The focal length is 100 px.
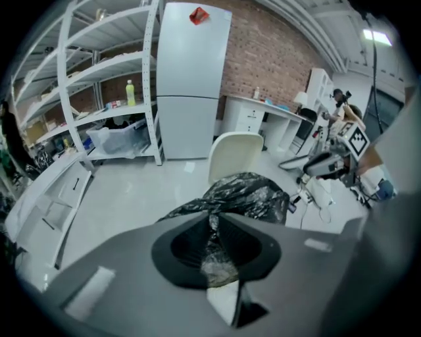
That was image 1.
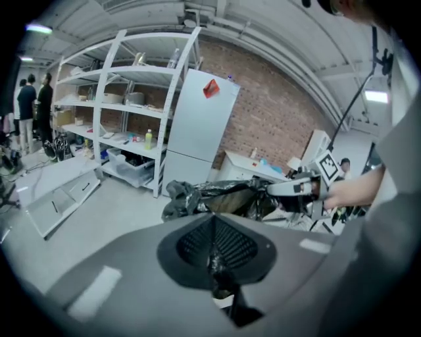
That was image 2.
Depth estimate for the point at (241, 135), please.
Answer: Maybe 1657 mm.
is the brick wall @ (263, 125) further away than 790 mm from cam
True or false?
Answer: True
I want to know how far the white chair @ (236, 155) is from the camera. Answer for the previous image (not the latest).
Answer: I'd estimate 307 mm.
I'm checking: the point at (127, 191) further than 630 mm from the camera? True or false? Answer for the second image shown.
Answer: True
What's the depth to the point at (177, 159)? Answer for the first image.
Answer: I'd estimate 1148 mm.
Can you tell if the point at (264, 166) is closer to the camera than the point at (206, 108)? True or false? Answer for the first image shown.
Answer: False
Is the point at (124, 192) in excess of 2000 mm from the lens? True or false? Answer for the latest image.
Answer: False
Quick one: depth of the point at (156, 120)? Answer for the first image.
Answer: Approximately 874 mm.
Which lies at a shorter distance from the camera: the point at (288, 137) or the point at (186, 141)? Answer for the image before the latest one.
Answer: The point at (186, 141) is in front.
